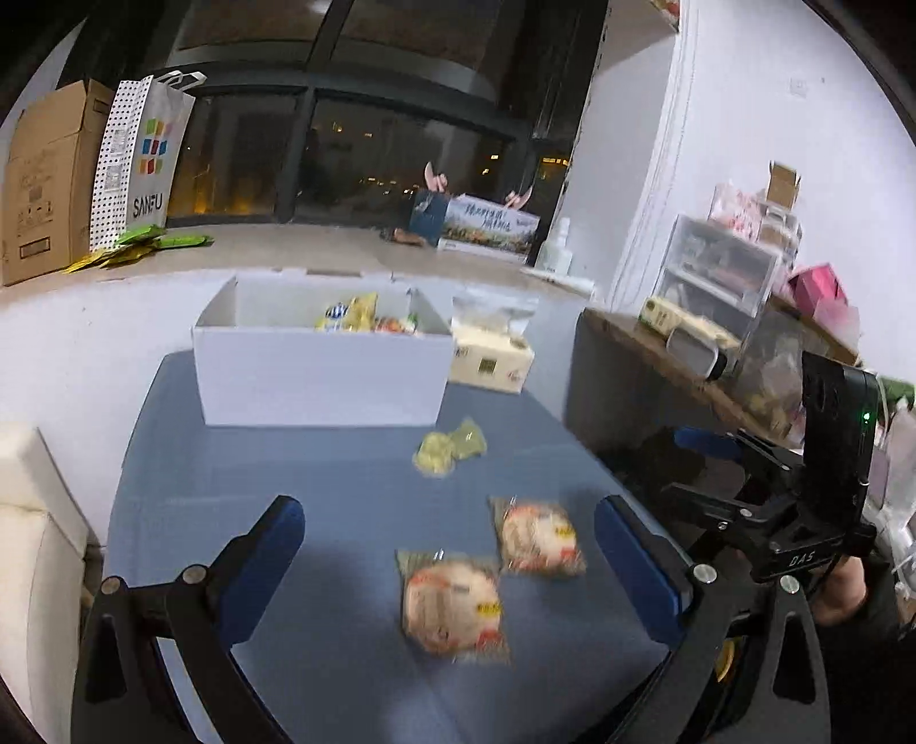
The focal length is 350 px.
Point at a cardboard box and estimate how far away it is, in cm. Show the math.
Pixel: (491, 360)
Edges: (484, 387), (495, 332)
Size in pixels = sqrt((495 - 484)**2 + (387 - 332)**2) = 56 px
Real size ~ 8.4 cm
Depth = focal length * real size / size in pixels = 350 * 8.4 / 56 = 52.5 cm
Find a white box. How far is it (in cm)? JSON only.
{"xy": [265, 368], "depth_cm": 31.3}
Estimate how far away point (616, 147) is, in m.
0.661
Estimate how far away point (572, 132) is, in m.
0.822
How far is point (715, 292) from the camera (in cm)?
66.6
